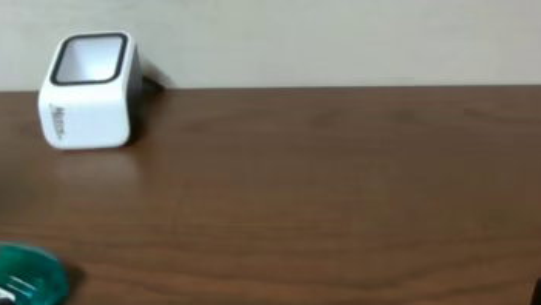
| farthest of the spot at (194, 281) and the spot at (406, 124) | the spot at (406, 124) |
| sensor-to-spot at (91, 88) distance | 475 millimetres |
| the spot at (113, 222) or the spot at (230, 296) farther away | the spot at (113, 222) |
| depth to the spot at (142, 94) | 606 millimetres |
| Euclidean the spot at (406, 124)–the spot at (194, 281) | 280 millimetres |
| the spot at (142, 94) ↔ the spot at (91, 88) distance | 132 millimetres |
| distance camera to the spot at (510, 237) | 357 millimetres |
